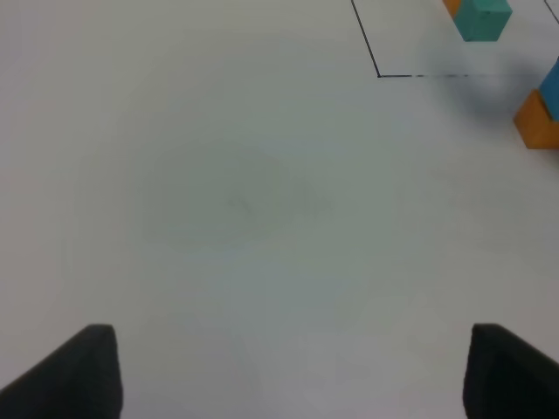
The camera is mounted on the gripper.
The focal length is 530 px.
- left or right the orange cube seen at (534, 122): right
